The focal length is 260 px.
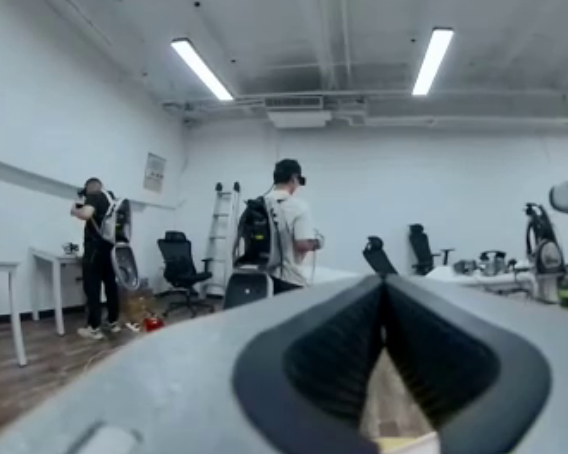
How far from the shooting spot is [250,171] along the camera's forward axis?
392.0 cm

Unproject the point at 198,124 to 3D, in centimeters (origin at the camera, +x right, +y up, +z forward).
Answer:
(-148.0, 159.9, 419.6)

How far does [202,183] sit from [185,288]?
1.605m

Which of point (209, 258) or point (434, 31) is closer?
point (434, 31)

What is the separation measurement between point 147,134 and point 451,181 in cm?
435.1

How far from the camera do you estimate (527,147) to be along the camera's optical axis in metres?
2.725

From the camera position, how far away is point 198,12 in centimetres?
215.0

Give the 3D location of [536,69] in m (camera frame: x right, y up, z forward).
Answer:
(3.746, 2.232, 2.174)

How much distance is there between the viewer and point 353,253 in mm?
3526

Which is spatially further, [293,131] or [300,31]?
[293,131]

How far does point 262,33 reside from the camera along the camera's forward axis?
243.1 cm

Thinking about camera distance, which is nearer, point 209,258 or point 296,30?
point 296,30

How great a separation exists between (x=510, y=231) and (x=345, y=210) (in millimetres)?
2480

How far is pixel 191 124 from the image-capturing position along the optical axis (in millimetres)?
4235

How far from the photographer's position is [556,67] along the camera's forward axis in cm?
197.7

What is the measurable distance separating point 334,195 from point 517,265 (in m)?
2.624

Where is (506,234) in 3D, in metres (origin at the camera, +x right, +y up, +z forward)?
(3.097, -0.317, 2.889)

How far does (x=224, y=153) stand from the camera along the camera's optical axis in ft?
13.259

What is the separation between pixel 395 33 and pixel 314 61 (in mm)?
1099

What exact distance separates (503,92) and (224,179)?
426.0 cm

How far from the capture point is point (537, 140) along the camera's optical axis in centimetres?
265.8
